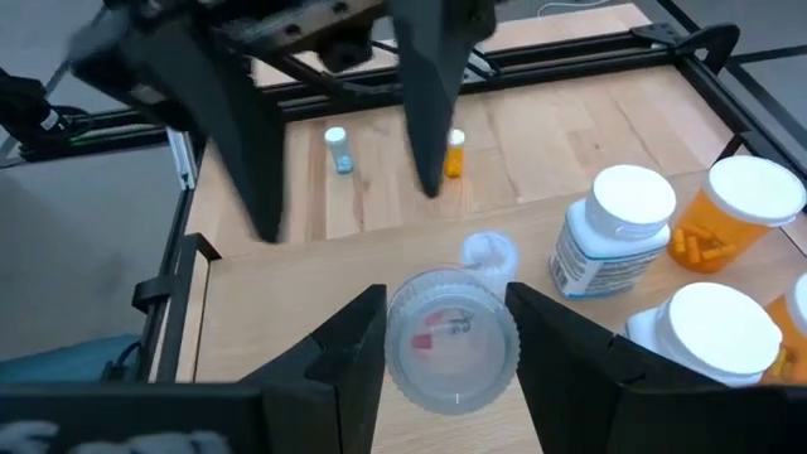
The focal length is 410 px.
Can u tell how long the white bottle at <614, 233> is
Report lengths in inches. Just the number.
3.5

